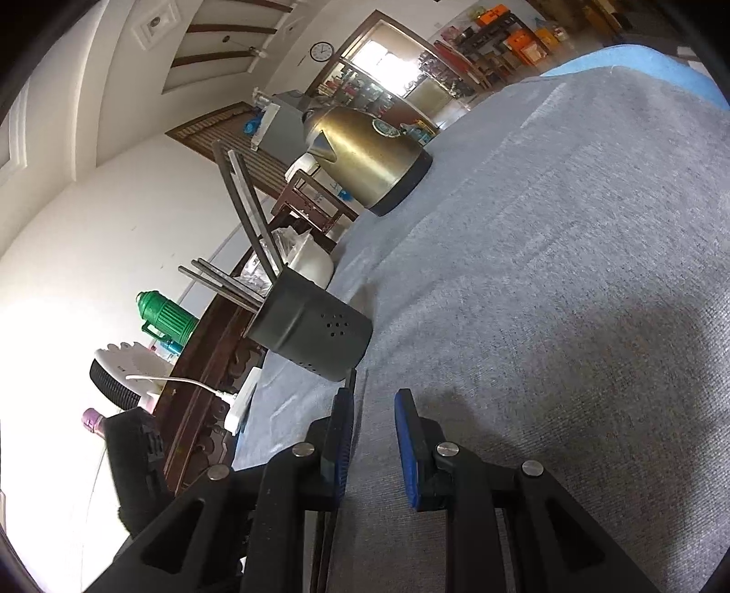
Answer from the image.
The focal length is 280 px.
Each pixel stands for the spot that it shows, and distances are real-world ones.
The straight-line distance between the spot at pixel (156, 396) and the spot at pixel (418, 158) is 754mm.
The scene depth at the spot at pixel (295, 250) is 497mm.
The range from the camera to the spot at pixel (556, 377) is 98mm.
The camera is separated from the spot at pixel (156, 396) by 516mm.
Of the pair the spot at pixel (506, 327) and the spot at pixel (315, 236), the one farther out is the spot at pixel (315, 236).
